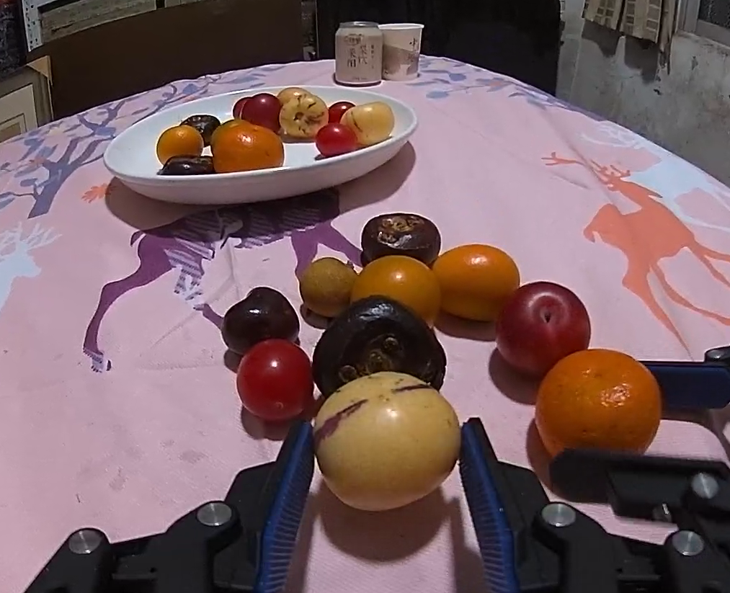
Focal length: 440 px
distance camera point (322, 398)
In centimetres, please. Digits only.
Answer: 15.5
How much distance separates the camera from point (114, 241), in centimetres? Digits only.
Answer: 25.6
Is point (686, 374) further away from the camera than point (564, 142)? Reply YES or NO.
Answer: NO
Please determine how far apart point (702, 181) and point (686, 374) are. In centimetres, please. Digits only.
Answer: 33.0
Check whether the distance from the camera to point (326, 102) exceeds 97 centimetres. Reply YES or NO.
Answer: NO
